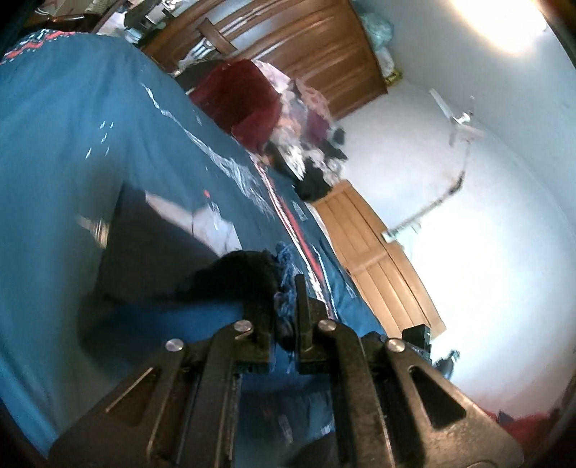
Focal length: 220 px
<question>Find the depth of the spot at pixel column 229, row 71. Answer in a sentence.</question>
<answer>The camera is 1.135 m from the spot at pixel column 229, row 71.</answer>
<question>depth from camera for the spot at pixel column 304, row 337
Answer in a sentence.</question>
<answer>I'd estimate 0.074 m.</answer>
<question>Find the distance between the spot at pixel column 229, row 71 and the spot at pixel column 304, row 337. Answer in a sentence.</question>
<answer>That's roughly 1.538 m.</answer>
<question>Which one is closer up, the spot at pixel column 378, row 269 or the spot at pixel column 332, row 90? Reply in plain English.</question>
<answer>The spot at pixel column 378, row 269, by the look of it.</answer>
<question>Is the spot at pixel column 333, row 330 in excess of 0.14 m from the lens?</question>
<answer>no</answer>
